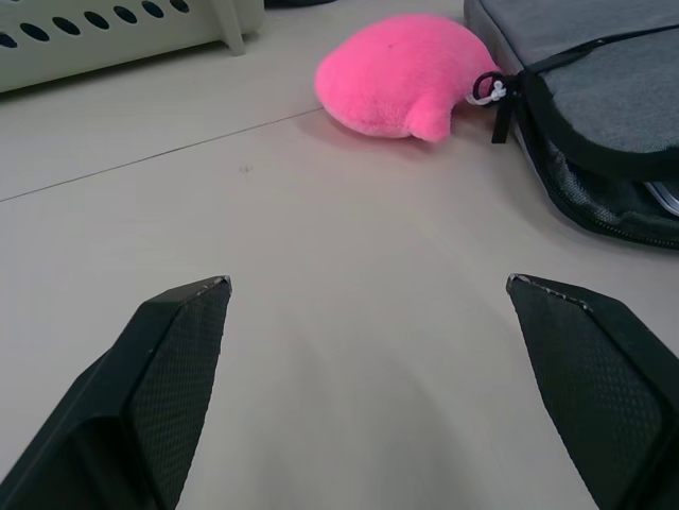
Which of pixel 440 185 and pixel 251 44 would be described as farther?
pixel 251 44

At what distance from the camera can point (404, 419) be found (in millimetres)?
138

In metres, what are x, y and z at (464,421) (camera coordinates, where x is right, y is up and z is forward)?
(0.041, -0.054, 0.134)

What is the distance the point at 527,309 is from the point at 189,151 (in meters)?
0.233

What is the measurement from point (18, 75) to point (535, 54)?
323 mm

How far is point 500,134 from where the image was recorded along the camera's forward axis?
0.233 meters

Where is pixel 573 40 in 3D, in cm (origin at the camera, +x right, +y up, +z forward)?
(13.7, 12.6, 23.9)

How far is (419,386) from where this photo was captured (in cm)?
14.5

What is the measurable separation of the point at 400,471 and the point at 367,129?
0.174 m

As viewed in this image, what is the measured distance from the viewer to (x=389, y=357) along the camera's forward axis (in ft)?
0.503

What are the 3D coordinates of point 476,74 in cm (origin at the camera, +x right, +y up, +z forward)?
(7.7, 10.1, 22.9)

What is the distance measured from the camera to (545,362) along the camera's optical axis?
85mm

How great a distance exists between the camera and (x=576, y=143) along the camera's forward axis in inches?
7.14

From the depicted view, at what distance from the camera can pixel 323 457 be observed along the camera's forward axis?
128 millimetres

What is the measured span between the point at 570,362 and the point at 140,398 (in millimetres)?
73

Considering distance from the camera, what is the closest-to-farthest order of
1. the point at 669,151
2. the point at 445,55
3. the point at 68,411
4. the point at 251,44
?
1. the point at 68,411
2. the point at 669,151
3. the point at 445,55
4. the point at 251,44

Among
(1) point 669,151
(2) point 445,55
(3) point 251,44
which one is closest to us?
(1) point 669,151

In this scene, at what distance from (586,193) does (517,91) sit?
0.073 meters

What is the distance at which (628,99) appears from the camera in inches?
7.51

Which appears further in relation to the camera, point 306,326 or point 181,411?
point 306,326

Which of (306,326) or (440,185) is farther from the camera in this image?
(440,185)

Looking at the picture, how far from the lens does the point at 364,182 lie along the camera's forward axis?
23.3 cm

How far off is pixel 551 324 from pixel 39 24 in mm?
327
